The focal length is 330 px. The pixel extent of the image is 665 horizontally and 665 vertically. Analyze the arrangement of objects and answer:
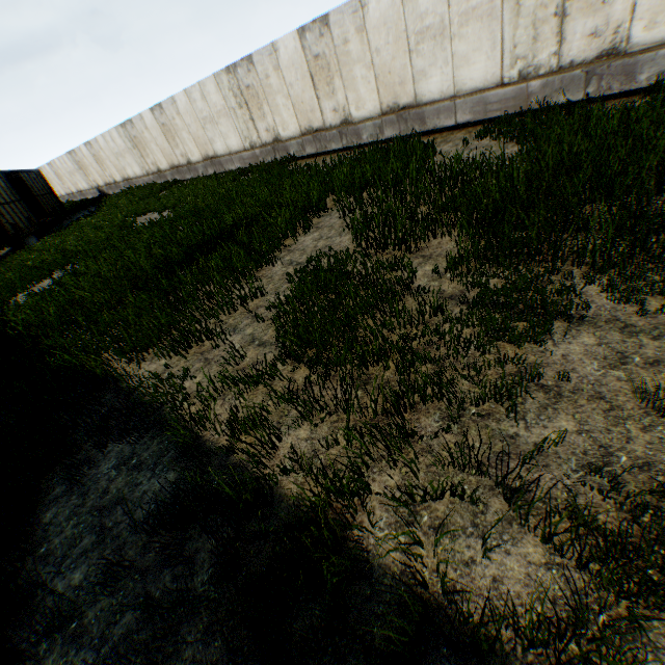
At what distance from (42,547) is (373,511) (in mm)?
3339

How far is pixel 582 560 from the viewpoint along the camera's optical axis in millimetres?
1966

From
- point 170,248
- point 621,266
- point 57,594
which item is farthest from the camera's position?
point 170,248

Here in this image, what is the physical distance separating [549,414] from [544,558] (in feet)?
3.53

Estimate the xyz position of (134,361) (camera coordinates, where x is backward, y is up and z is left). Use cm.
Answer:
(-535, -46, 319)

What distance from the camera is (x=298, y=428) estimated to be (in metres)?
3.30

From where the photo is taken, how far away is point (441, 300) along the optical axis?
165 inches

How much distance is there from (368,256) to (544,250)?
96.6 inches

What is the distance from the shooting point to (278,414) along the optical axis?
358 centimetres

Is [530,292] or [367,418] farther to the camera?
[530,292]

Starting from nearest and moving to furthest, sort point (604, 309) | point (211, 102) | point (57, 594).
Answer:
point (57, 594) → point (604, 309) → point (211, 102)

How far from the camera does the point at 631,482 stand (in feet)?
7.14

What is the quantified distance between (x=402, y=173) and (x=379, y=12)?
5.48 metres

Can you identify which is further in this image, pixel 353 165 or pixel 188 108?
pixel 188 108

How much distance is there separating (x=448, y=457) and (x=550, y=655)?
1191mm

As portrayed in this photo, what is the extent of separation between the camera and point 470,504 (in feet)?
7.77

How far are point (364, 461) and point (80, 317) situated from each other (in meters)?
6.72

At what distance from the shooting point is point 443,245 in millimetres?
5188

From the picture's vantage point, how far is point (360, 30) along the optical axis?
383 inches

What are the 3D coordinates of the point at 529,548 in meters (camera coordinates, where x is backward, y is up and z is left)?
(-2.08, -1.35, -1.23)

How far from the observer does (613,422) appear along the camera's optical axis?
2488 mm

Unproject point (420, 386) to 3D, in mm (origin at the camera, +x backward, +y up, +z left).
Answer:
(-3025, -487, -799)
